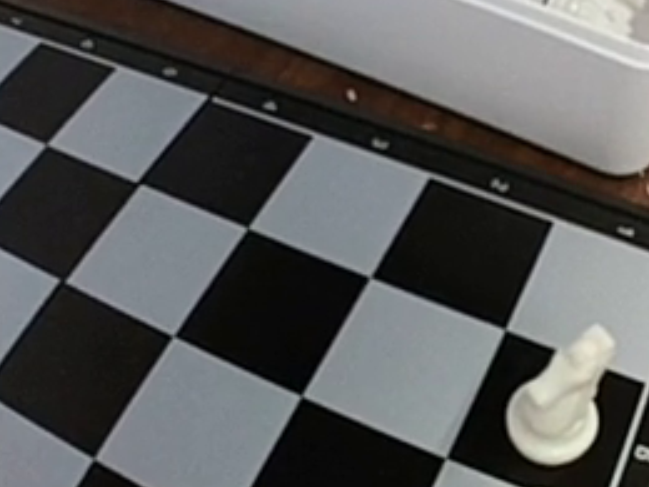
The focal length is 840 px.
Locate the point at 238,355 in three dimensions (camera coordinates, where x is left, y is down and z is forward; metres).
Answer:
(0.018, 0.023, 0.174)

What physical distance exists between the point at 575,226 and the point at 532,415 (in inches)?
2.25

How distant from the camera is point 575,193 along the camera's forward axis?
0.630ft

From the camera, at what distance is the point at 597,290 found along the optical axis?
0.577 feet

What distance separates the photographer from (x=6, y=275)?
192 mm

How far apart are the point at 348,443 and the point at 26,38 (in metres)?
0.161

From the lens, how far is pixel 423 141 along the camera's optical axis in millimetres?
205

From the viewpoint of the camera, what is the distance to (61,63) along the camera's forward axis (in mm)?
234

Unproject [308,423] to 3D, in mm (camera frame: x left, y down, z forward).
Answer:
(4, 35, 164)

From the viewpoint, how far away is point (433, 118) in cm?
23.0

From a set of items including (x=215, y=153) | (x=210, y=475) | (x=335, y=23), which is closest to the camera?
(x=210, y=475)

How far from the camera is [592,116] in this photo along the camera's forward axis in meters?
0.201

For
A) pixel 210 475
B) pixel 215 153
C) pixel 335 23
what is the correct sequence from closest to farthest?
pixel 210 475
pixel 215 153
pixel 335 23

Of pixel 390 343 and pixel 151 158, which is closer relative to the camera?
pixel 390 343

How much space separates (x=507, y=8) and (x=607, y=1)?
0.069m

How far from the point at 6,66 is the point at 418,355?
0.498 feet

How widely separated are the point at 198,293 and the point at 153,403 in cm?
2.7

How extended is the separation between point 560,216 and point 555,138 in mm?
32

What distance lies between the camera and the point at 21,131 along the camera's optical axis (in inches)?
8.64

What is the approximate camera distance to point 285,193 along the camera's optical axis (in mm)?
198

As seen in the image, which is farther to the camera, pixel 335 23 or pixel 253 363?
pixel 335 23

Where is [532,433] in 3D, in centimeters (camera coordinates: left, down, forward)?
(-3.9, 3.6, 15.4)

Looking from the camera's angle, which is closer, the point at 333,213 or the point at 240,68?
the point at 333,213
